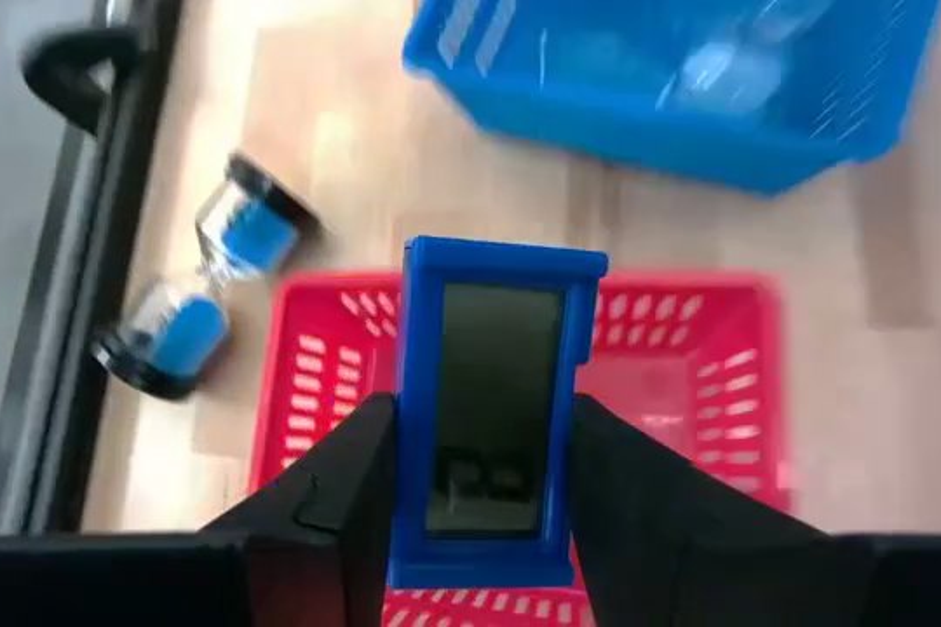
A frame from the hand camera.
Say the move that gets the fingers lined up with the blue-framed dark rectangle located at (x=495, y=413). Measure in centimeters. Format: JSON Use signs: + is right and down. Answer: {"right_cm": 0.3, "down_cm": -0.3}
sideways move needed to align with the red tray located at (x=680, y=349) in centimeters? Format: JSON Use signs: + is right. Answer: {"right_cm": 10.8}
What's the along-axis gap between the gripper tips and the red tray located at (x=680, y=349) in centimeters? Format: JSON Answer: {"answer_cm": 14.3}
